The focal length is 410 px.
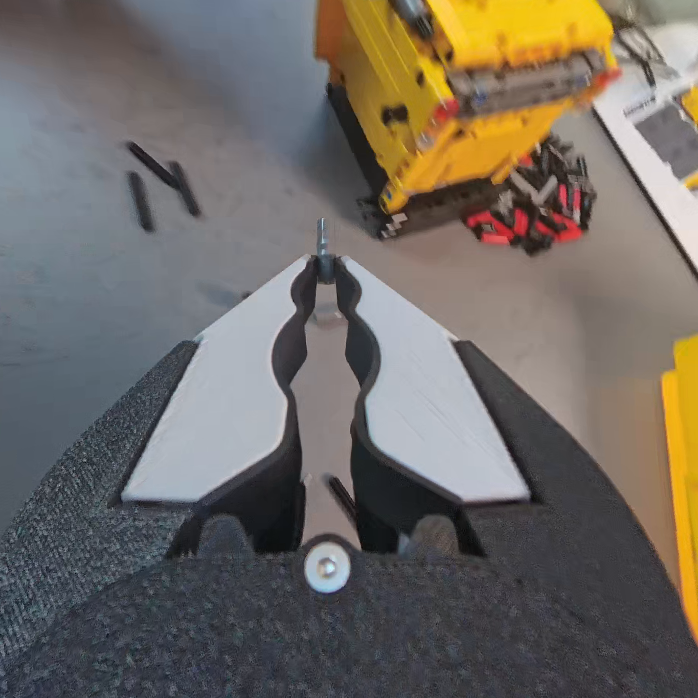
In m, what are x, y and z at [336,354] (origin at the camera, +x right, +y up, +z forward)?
(-0.007, -0.001, 0.204)

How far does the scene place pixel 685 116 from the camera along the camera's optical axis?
0.282m

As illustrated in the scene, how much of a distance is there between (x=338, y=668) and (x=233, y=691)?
0.011 meters

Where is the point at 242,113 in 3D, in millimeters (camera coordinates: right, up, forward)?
(-62, 136, 218)

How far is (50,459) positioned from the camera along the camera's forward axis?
16.7 cm

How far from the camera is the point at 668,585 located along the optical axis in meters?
0.060

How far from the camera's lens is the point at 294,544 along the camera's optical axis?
0.182m

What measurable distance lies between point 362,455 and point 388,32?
0.149m

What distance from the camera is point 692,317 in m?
0.260

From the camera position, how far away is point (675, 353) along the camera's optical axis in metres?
0.215

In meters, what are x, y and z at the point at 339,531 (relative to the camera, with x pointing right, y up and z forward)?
(-0.005, -0.076, 0.188)

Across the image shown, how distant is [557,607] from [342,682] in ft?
0.086

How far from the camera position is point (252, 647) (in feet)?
0.160

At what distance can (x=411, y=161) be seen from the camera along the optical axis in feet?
0.553

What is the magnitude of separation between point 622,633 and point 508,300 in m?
0.197

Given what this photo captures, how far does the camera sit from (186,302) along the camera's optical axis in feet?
0.629

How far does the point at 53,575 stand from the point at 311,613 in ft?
0.114
